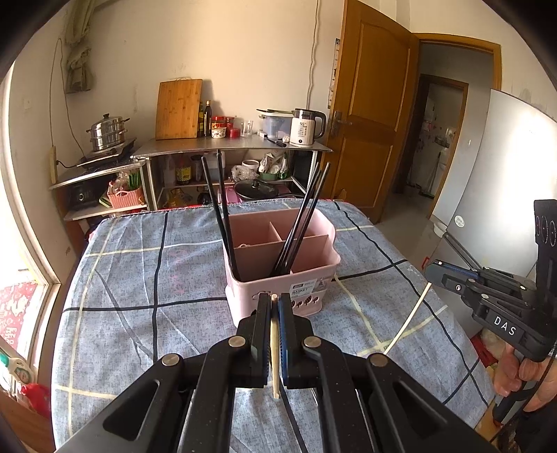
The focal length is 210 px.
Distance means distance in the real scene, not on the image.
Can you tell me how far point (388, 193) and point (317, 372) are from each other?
6.846 ft

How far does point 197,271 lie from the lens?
37.2 cm

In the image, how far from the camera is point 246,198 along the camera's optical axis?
1295mm

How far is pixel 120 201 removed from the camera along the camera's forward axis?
1007 mm

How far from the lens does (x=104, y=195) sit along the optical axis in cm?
99.9

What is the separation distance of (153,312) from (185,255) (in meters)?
0.143

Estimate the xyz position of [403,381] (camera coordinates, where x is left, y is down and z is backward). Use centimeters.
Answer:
(-4.4, 4.7, -5.3)

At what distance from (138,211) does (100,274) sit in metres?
1.000

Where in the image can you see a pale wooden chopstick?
(274, 352)

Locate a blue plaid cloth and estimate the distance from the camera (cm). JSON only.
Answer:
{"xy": [146, 279], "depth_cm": 34.0}

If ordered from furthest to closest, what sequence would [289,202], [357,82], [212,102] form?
[212,102] > [357,82] > [289,202]

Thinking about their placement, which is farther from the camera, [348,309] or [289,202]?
[289,202]

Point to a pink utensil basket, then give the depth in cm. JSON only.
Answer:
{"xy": [255, 262], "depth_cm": 27.8}

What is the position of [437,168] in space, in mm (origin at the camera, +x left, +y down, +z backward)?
(-2936, -1379, -2886)

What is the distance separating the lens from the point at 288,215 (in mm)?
315

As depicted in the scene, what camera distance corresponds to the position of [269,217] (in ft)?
1.003

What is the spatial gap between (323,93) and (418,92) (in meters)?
1.909

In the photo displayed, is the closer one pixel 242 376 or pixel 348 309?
pixel 242 376

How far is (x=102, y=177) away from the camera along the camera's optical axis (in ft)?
3.192

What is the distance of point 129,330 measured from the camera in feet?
0.840
